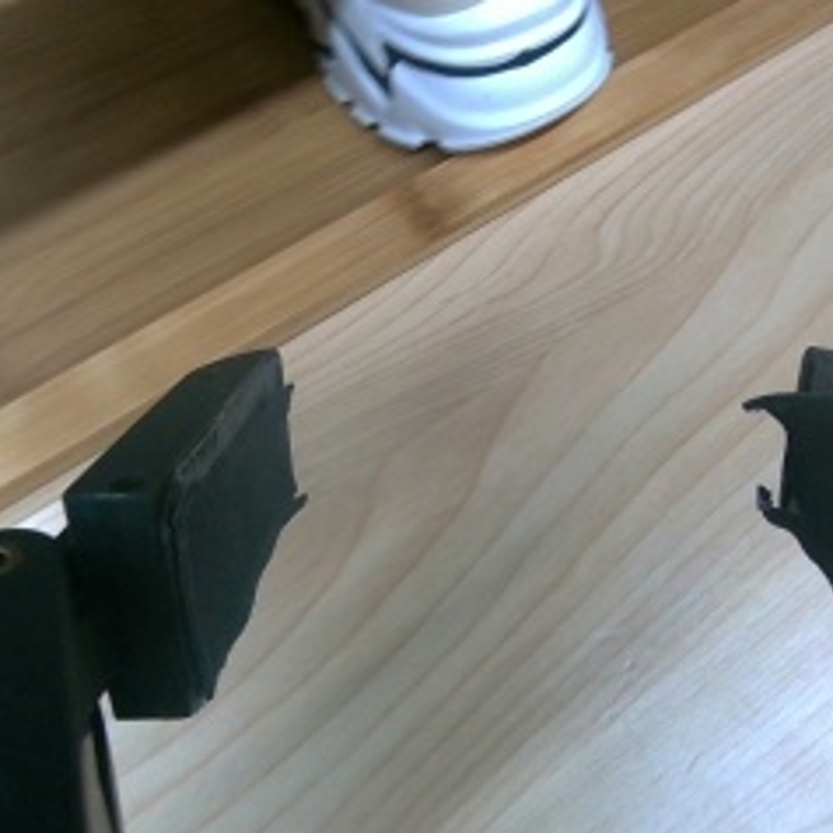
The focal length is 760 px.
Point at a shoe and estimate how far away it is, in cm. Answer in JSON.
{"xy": [456, 75], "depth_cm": 20.9}
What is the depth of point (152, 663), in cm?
7.8
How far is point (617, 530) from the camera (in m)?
0.20
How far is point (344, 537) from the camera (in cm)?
19.3
